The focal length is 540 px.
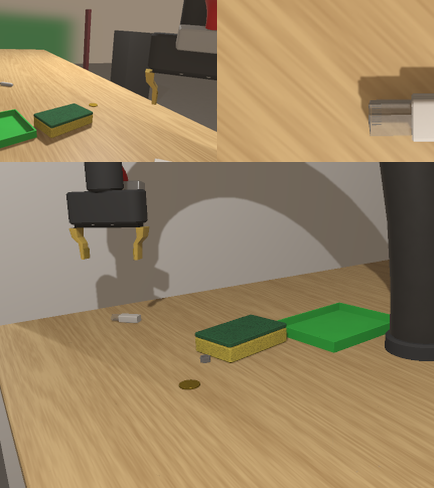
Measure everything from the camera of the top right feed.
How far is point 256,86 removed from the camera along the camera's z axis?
203 mm

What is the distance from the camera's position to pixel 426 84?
0.193 m

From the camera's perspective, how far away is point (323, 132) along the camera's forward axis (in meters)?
0.203

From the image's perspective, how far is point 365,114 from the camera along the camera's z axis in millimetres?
199
